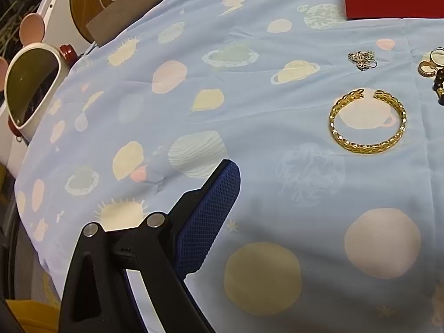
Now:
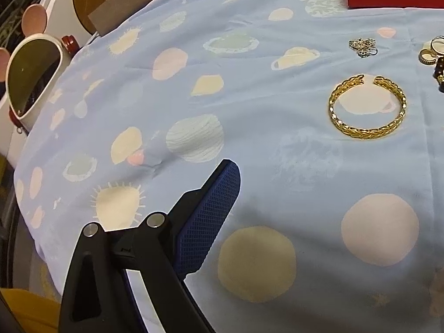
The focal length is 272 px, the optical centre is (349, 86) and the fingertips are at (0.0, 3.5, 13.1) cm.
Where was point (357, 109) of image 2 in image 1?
[358, 124]
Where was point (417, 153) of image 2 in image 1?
[418, 168]
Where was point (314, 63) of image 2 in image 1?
[314, 77]
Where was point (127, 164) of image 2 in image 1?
[130, 180]
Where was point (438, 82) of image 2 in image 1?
[437, 95]
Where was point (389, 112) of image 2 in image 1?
[390, 126]
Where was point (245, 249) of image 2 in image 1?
[251, 265]
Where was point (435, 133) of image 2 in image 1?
[436, 148]
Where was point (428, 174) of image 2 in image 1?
[430, 188]
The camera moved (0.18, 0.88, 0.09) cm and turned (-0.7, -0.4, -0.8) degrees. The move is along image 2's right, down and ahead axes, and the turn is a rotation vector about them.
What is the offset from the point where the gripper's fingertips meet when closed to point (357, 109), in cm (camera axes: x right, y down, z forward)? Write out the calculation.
Same point in image 1: (358, 124)
Lens distortion: small
Corrected for the turn = (358, 124) rotated by (0.7, 0.4, 0.8) degrees = (359, 121)
Disparity in y = 121 - 109 = 12 px
Pixels from centre = 121 - 86 = 35 px
Depth = (focal length · move down - pixels from centre · move ahead) / disparity = (272 · 0.88 - 35 · 0.09) / 12 = (239.36 - 3.15) / 12 = 236.21 / 12 = 19.7 cm
Right of the camera = (x - centre x) · depth / focal length = (357 - 349) · 19.7 / 272 = 0.6 cm
Down from the camera = (y - centre y) · depth / focal length = (109 - 86) · 19.7 / 272 = 1.7 cm
From the fingertips = (right, down, depth) - fingertips = (0.6, 1.7, 19.7) - (0.0, 3.5, 13.1) = (0.6, -1.8, 6.6) cm
Would closing now pinch that exact spot? no
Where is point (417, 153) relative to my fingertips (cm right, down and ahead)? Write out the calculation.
Same point in image 1: (418, 168)
Lens distortion: too large to triangulate
Estimated depth ≈ 17.7 cm
Right of the camera ≈ 4.6 cm
Down from the camera ≈ 4.5 cm
From the fingertips = (right, down, depth) - fingertips = (4.6, 4.5, 17.7) - (0.0, 3.5, 13.1) = (4.6, 1.0, 4.6) cm
Would closing now pinch that exact spot? no
